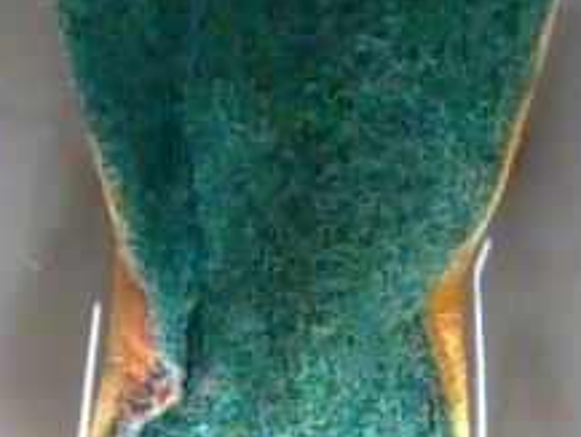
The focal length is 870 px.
how far away is the green-faced yellow sponge @ [303, 189] from the surface at [223, 175]
Answer in inches.

0.3

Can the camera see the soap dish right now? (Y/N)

N

